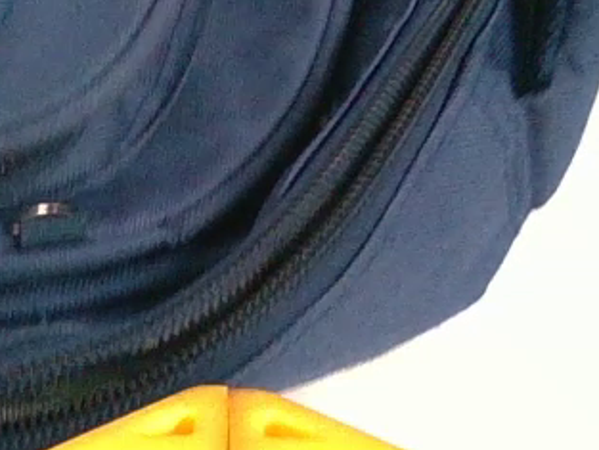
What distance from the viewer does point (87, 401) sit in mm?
113

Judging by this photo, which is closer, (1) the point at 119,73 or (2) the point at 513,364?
(1) the point at 119,73

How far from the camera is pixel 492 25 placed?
0.479 ft

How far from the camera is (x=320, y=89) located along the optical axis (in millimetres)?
140

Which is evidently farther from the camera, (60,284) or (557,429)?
(557,429)

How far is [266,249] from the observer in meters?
0.119

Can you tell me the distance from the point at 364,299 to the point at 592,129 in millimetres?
114

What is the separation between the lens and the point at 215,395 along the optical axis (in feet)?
0.294

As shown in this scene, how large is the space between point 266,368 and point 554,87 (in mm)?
78

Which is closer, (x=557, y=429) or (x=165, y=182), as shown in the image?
(x=165, y=182)

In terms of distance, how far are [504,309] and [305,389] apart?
0.172 ft

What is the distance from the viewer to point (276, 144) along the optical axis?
0.134 metres

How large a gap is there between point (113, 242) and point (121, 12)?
0.043m

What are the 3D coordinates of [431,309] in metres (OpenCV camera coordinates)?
(0.026, 0.016, 0.155)

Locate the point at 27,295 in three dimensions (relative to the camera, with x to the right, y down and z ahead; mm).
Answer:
(-42, 11, 114)

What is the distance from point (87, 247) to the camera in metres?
0.116

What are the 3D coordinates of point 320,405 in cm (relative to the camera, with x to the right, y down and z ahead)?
(0.4, 3.8, 16.6)

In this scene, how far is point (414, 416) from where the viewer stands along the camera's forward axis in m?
0.169

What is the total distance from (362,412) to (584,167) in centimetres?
9.4

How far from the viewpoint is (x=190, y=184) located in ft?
0.414
